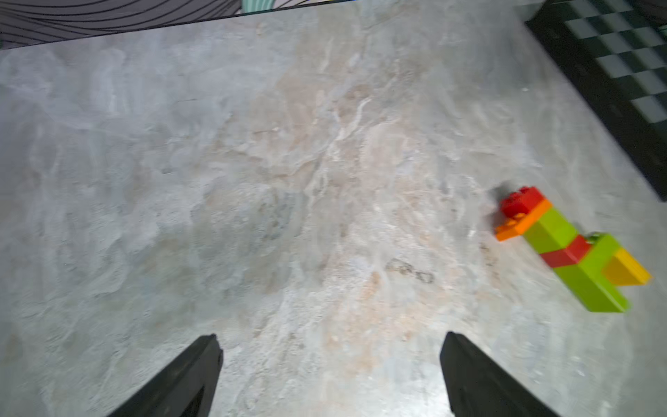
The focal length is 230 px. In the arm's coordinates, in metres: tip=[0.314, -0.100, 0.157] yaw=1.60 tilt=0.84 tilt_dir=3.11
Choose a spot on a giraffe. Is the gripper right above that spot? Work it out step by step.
Giraffe: at (570, 249)
Going straight down, the gripper lands at: (318, 323)
Error right in the picture: about 0.281 m
Error up in the picture: about 0.071 m
Picture right, in the arm's axes = (cos(yaw), sin(yaw)) = (cos(1.60), sin(1.60)) = (-0.029, 1.000)
Picture up, in the arm's axes = (-sin(yaw), cos(yaw)) = (-1.000, -0.029)
Move = error right * picture right + error up * picture up = 0.281 * (-0.029, 1.000) + 0.071 * (-1.000, -0.029) = (-0.079, 0.279) m
Goal = tip + move = (0.314, -0.100) + (-0.079, 0.279) = (0.235, 0.179) m
Length of the move = sqrt((-0.079)^2 + 0.279^2) = 0.290 m
Lined up (within 0.02 m)? 0.290 >= 0.02, so no
